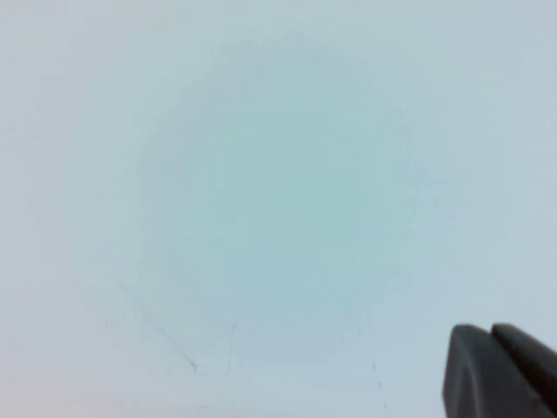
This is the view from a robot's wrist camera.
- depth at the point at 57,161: 579 mm
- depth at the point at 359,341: 617 mm
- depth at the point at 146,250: 593 mm
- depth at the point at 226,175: 590 mm
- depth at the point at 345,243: 598 mm
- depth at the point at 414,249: 596 mm
